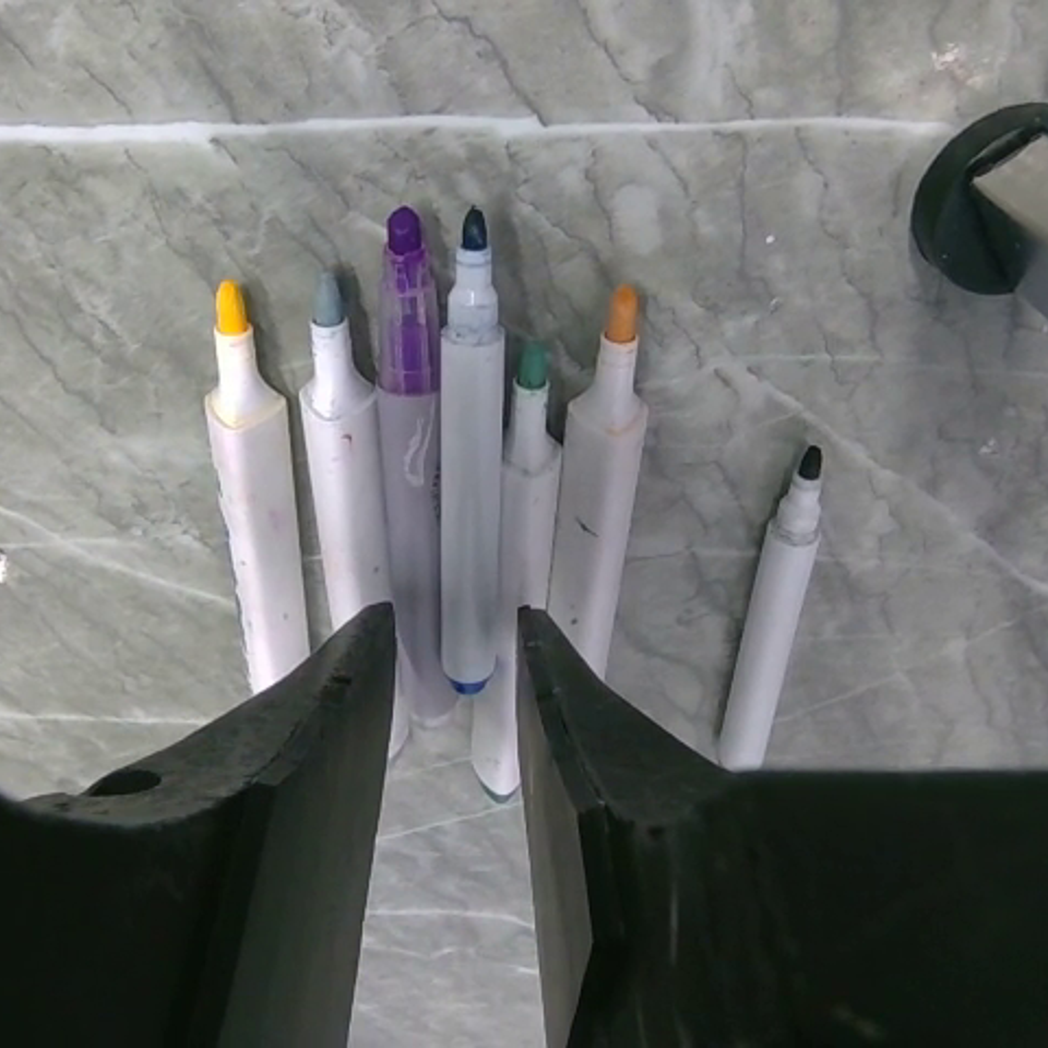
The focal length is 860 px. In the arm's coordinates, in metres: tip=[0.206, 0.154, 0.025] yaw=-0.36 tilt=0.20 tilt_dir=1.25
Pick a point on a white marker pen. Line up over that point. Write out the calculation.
White marker pen: pixel (249, 420)
Going straight down, the gripper lands at: (450, 622)
Gap right in the picture ≈ -0.030 m
Gap up in the picture ≈ 0.038 m
Picture right, in the arm's axes = (cos(yaw), sin(yaw)) = (cos(-0.36), sin(-0.36)) = (0.936, -0.352)
Picture up, in the arm's axes = (-sin(yaw), cos(yaw)) = (0.352, 0.936)
Move = gap right * picture right + gap up * picture up = -0.030 * (0.936, -0.352) + 0.038 * (0.352, 0.936) = (-0.015, 0.046) m
New position = tip + move = (0.206, 0.154) + (-0.015, 0.046) = (0.191, 0.200) m
Distance to move = sqrt((-0.015)^2 + 0.046^2) = 0.048 m
Lined up before the move (within 0.02 m)? 0.048 >= 0.02, so no
